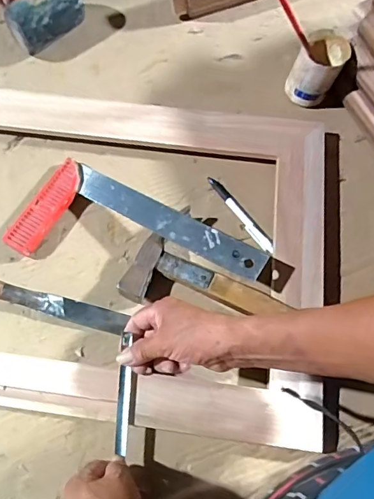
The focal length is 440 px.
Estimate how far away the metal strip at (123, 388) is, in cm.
50.1
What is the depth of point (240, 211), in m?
0.586
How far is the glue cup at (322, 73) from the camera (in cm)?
61.5
